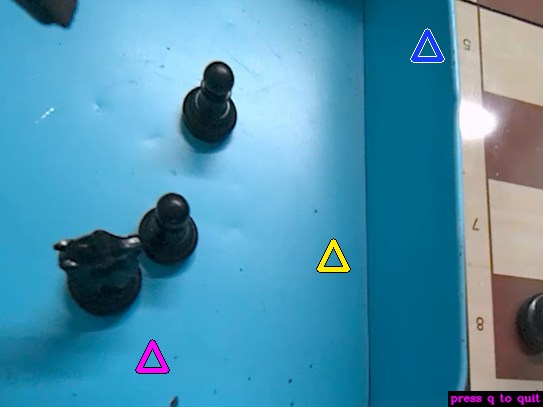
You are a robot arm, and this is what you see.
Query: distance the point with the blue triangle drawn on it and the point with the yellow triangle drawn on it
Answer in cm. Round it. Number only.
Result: 6
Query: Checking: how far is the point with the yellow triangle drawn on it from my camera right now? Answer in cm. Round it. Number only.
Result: 18
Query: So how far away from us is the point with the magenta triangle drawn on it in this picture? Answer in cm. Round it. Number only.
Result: 15
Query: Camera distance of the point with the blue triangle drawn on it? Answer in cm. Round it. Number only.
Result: 16
